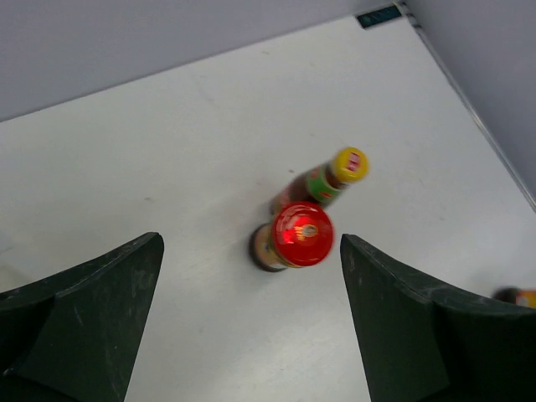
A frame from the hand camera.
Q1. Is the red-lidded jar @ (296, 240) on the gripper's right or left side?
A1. Right

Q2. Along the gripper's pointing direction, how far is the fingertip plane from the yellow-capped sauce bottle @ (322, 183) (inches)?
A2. 5.3 in

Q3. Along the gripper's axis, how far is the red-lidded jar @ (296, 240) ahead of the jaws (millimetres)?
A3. 92 mm

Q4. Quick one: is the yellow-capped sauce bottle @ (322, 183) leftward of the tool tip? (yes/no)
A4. No

